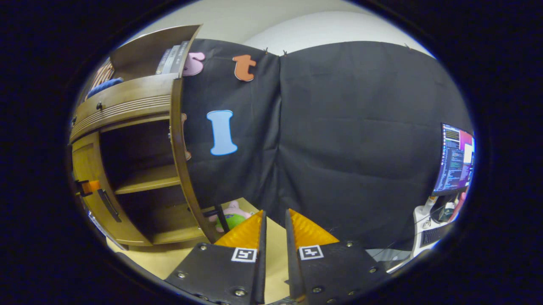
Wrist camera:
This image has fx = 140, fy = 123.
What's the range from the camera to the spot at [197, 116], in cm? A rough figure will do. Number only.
67

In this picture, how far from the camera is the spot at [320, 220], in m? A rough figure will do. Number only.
0.93

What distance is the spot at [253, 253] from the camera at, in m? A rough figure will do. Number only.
0.06

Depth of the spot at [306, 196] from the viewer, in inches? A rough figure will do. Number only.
39

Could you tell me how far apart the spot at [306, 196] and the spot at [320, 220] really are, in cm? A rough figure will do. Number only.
27

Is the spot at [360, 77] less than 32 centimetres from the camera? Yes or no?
No.

